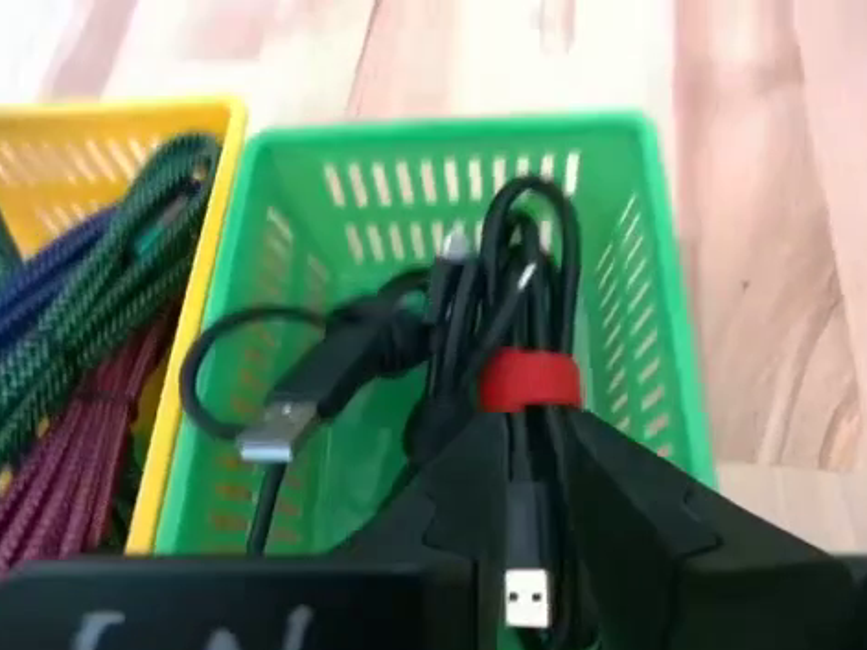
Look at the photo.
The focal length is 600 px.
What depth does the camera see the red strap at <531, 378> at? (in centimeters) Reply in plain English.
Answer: The red strap at <531, 378> appears at a camera distance of 15.3 centimeters.
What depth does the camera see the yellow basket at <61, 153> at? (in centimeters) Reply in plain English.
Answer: The yellow basket at <61, 153> appears at a camera distance of 18.4 centimeters.
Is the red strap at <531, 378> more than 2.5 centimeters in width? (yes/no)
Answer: no
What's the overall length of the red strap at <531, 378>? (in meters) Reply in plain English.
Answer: At its longest, the red strap at <531, 378> measures roughly 0.026 meters.
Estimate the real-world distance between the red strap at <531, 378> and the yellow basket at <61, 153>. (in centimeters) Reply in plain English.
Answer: distance from the red strap at <531, 378> to the yellow basket at <61, 153> is roughly 16.2 centimeters
